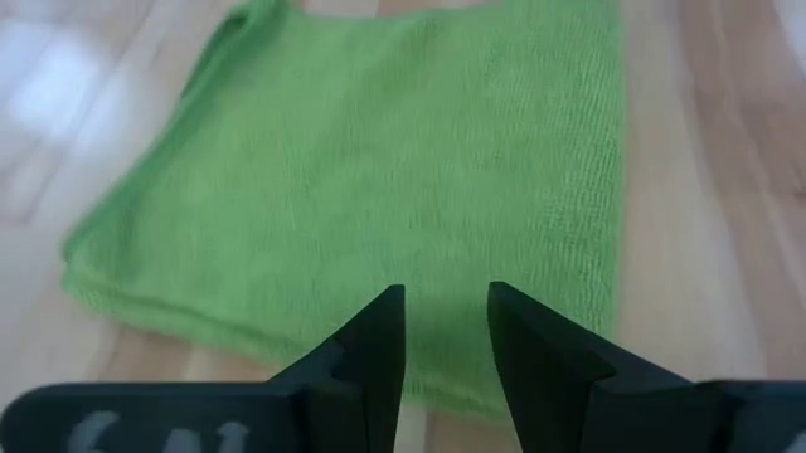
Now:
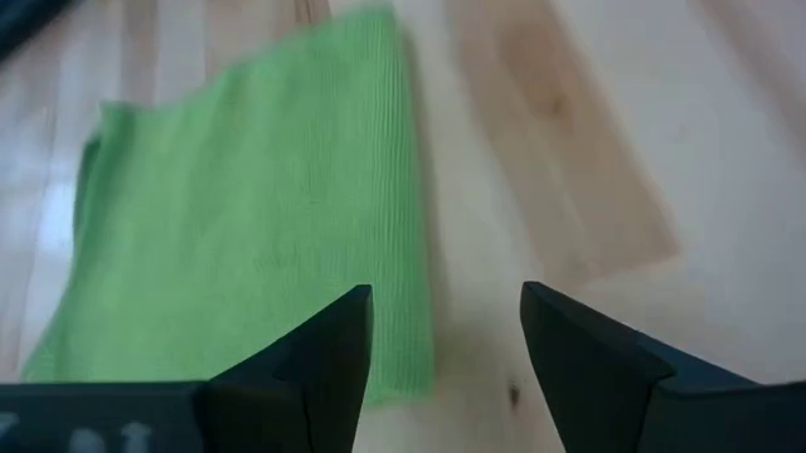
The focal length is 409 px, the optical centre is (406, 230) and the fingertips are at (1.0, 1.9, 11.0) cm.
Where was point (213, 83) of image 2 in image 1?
[392, 20]
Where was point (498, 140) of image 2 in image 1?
[727, 200]
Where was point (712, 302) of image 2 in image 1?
out of view
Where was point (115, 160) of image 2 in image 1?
[246, 44]
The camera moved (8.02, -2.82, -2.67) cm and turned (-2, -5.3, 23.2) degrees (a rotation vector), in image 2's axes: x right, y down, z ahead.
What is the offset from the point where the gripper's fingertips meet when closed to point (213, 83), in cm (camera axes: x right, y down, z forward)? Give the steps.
Match in image 1: (392, 20)
Lens distortion: small
With the camera's turn undone = (392, 20) rotated by (2, 5.3, -23.2) degrees = (344, 19)
Disparity in x = 344 - 213 = 131 px
Pixels from centre = 344 - 406 = -62 px
Depth = (focal length * move right - pixels from centre * move ahead) / disparity = (409 * 8.02 - (-62) * (-2.67)) / 131 = (3280.18 - 165.54) / 131 = 3114.64 / 131 = 23.8 cm
Right of the camera = (x - centre x) * depth / focal length = (213 - 406) * 23.8 / 409 = -11.2 cm
Down from the camera = (y - centre y) * depth / focal length = (83 - 230) * 23.8 / 409 = -8.6 cm
Offset = (right, down, depth) - fingertips = (-11.2, -8.6, 23.8) - (1.0, 1.9, 11.0) = (-12.2, -10.5, 12.8) cm
If I closed now, would that point be between the fingertips? no
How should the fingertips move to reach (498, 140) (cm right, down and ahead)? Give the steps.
Match in image 1: (727, 200)
Lens distortion: small
With the camera's turn undone = (727, 200) rotated by (2, 5.3, -23.2) degrees = (750, 40)
Disparity in x = 750 - 498 = 252 px
Pixels from centre = 750 - 406 = 344 px
Depth = (focal length * move right - pixels from centre * move ahead) / disparity = (409 * 8.02 - 344 * (-2.67)) / 252 = (3280.18 - (-918.48)) / 252 = 4198.66 / 252 = 16.7 cm
Right of the camera = (x - centre x) * depth / focal length = (498 - 406) * 16.7 / 409 = 3.8 cm
Down from the camera = (y - centre y) * depth / focal length = (140 - 230) * 16.7 / 409 = -3.7 cm
Offset = (right, down, depth) - fingertips = (3.8, -3.7, 16.7) - (1.0, 1.9, 11.0) = (2.8, -5.6, 5.7) cm
If I closed now, would that point be between the fingertips? no
